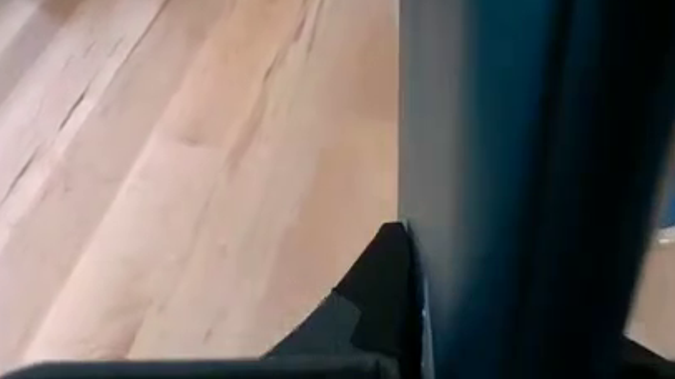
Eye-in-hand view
Input: what is the distance from camera to pixel (x=59, y=47) minus the distance to pixel (x=42, y=316)
Answer in cm.
Output: Close to 8.2 cm.
Input: Let me know the depth of pixel (x=333, y=268). Answer in cm.
Output: Around 21.3 cm.
Input: How much distance lies between pixel (x=308, y=182) and pixel (x=42, y=316), point to point? Answer in cm.
Output: ~12.3 cm
Input: Let me check the distance from pixel (x=333, y=268) to pixel (x=27, y=118). Answer in cm.
Output: 19.3 cm
Input: From the camera's point of view, is pixel (x=308, y=182) or pixel (x=27, y=118) farther away?
Output: It would be pixel (x=27, y=118).
